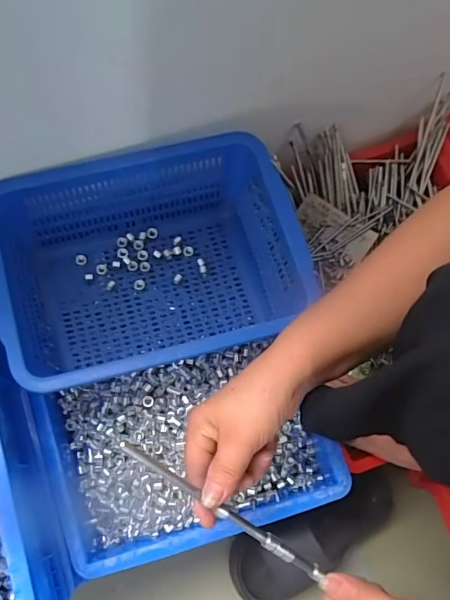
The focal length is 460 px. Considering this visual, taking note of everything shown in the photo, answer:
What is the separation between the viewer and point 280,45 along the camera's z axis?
506 millimetres

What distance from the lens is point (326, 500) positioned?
46.0cm

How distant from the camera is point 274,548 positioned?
1.086ft

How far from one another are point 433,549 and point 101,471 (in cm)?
53.1

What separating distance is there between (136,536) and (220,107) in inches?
19.05

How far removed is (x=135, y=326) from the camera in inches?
21.38

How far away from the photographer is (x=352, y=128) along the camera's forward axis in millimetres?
690

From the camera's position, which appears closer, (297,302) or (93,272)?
(297,302)

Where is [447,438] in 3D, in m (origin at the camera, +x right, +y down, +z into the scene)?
(0.117, 0.077, 0.243)

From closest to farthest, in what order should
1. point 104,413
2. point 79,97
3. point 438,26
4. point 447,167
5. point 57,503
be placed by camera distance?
point 57,503
point 104,413
point 79,97
point 438,26
point 447,167

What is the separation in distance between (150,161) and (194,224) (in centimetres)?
9.9

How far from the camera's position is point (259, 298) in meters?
0.553

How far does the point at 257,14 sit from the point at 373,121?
29.1cm

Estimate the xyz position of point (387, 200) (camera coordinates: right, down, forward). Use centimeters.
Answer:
(21.8, -12.2, 69.4)

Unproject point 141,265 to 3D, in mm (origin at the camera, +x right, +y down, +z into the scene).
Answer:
(-104, -33, 573)

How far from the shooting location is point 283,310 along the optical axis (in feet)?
1.680

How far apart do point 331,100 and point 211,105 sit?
152 millimetres

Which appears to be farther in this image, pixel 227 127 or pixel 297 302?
pixel 227 127

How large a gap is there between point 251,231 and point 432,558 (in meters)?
0.560

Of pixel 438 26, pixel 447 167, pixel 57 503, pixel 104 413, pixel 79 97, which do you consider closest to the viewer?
pixel 57 503

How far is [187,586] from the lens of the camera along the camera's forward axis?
583mm

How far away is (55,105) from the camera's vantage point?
54.4 cm

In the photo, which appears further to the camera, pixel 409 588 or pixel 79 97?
pixel 409 588
